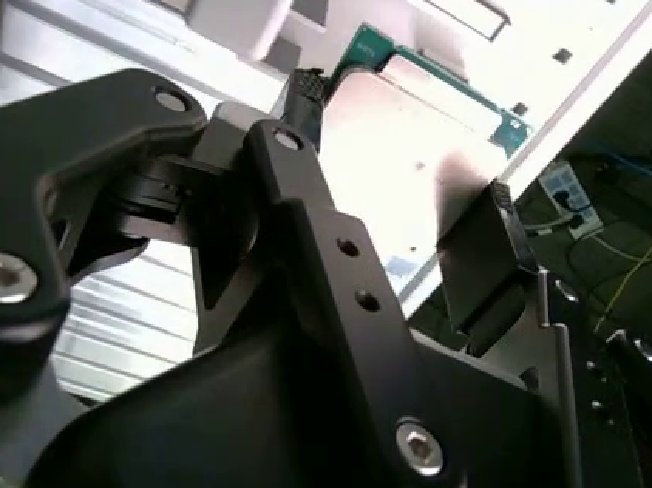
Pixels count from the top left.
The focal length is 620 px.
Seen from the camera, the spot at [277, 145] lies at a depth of 10.9 centimetres.
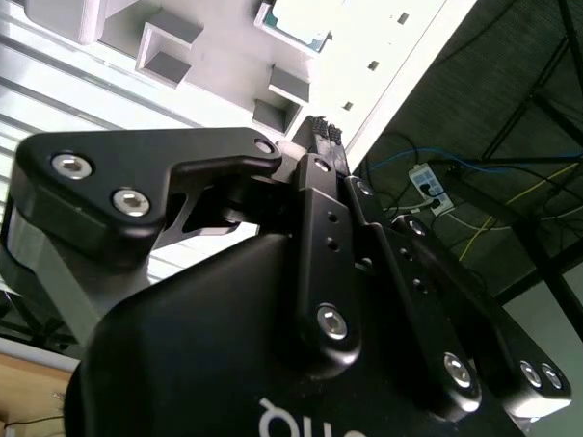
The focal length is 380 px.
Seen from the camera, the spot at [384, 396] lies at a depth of 7.3 centimetres.
